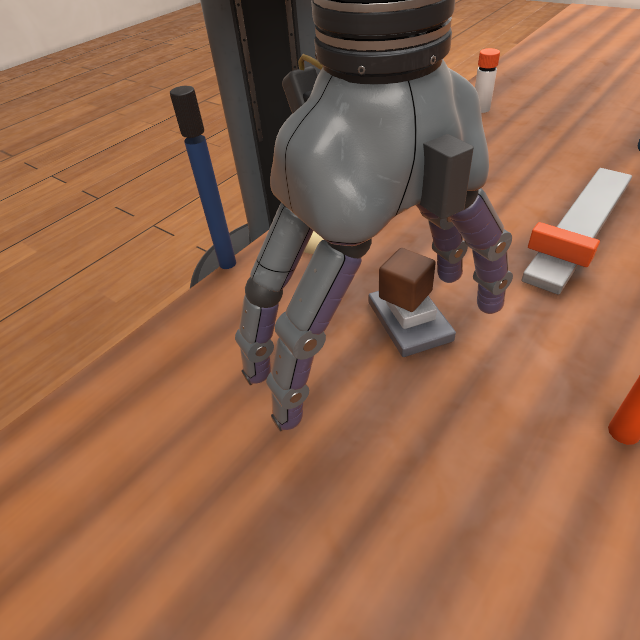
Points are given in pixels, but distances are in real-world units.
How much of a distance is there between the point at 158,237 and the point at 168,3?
3.536 m

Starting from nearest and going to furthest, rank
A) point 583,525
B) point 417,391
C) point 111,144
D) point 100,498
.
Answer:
point 583,525, point 100,498, point 417,391, point 111,144

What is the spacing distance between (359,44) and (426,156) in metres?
0.053

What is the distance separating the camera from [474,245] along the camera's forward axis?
305 millimetres

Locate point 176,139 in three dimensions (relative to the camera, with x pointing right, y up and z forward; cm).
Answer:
(-74.1, 93.2, 252.8)

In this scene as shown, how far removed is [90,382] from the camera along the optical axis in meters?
0.403

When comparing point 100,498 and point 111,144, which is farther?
point 111,144

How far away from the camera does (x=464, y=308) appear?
0.431 metres

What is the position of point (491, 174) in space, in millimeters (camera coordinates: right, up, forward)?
(205, 174, 584)

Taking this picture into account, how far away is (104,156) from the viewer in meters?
2.451

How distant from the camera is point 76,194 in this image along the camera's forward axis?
7.226 feet

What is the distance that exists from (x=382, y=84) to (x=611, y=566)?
0.941 feet

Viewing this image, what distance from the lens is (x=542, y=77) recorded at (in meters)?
0.777

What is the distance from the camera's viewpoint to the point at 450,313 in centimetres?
42.8

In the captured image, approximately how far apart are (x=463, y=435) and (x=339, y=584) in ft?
0.427

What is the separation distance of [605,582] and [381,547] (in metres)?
0.125

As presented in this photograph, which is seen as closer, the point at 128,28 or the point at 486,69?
the point at 486,69

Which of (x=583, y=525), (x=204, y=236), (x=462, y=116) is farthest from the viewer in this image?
(x=204, y=236)

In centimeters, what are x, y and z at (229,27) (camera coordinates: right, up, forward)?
(-17.5, 56.5, 94.6)

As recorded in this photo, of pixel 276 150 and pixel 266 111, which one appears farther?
pixel 266 111

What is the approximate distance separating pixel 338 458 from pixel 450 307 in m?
0.176

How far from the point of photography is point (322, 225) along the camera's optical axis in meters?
0.227

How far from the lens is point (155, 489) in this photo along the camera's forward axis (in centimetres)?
33.3
